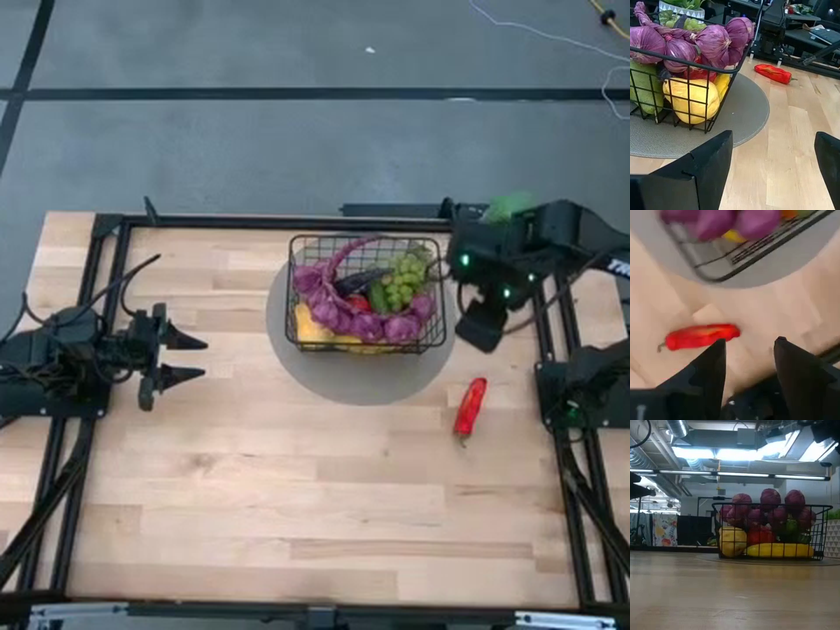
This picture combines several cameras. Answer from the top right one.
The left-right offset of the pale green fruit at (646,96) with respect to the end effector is 18.5 cm to the left.
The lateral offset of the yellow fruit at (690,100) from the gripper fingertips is 11.1 cm to the left.
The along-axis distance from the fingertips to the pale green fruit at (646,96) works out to 18.3 cm.
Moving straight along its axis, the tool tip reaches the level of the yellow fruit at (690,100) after 16.9 cm.
